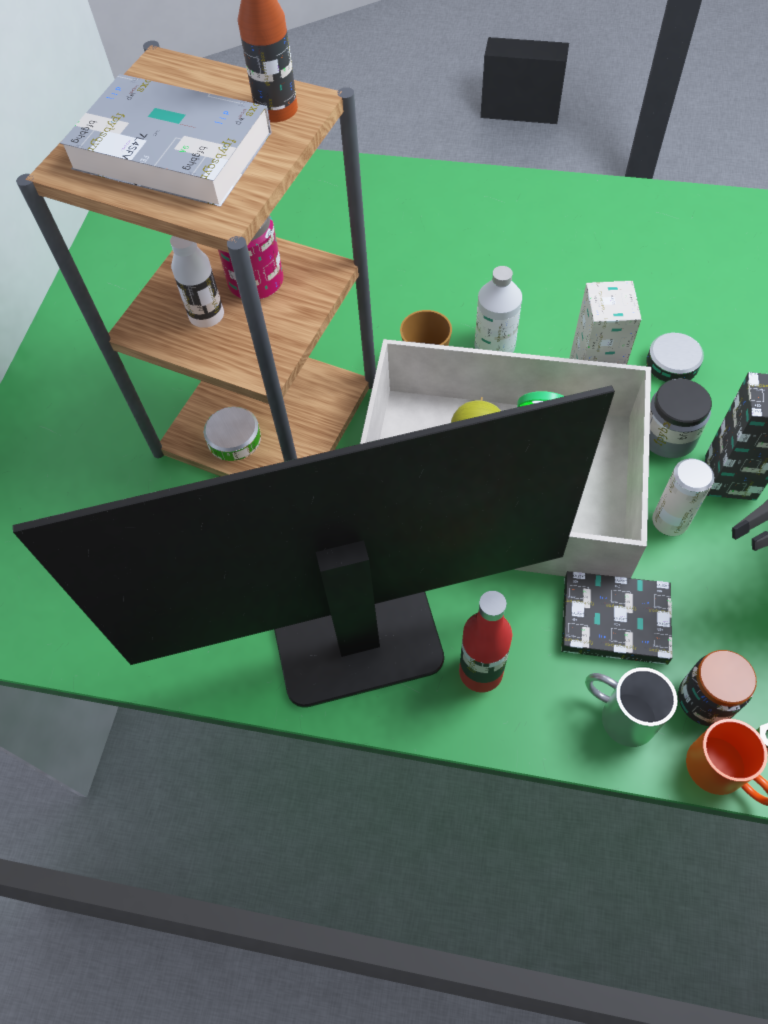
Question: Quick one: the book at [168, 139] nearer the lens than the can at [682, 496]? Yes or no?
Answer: yes

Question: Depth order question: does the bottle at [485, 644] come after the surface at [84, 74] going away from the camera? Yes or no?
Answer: no

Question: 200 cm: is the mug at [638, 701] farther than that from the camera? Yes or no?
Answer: no

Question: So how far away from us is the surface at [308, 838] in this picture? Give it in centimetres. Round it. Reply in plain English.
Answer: Along the camera's viewing axis, the surface at [308, 838] is 196 cm out.

